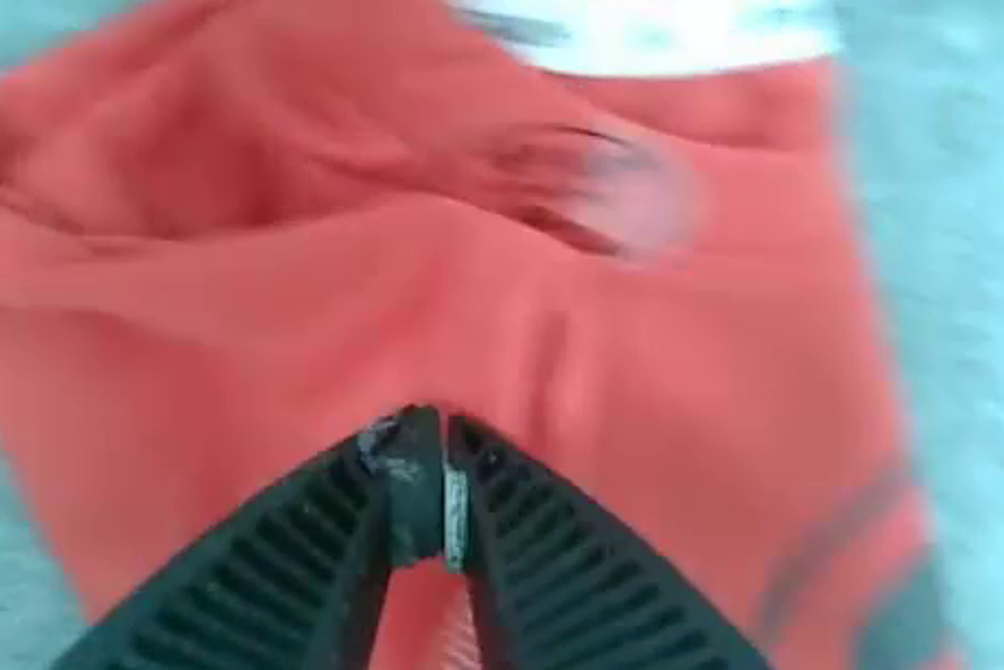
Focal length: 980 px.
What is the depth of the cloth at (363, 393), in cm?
14.2
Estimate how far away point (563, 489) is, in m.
0.114
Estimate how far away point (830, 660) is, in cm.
16.3
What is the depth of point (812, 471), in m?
0.154
